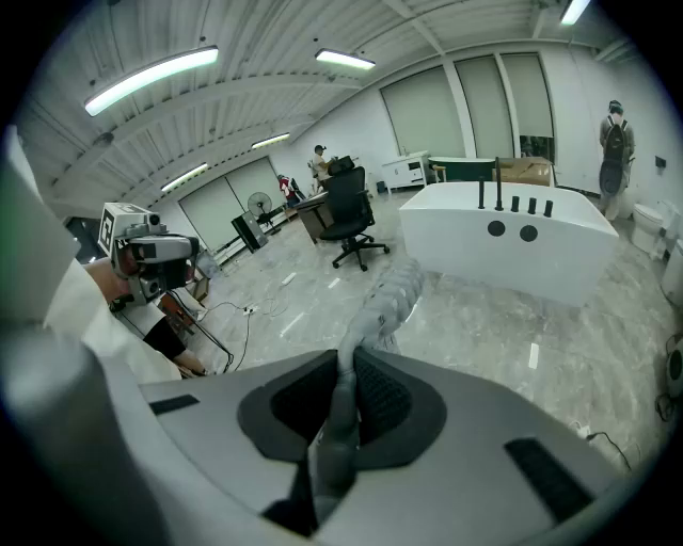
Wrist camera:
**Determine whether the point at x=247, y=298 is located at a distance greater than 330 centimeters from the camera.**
no

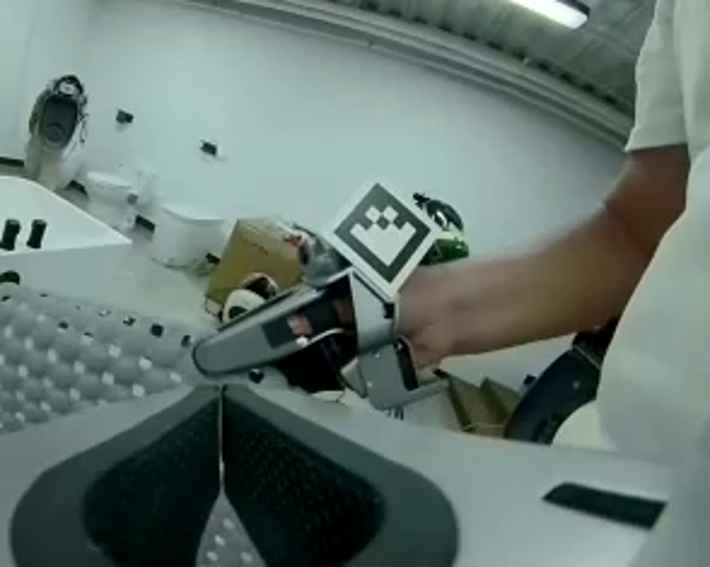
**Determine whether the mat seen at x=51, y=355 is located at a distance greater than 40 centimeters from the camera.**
no

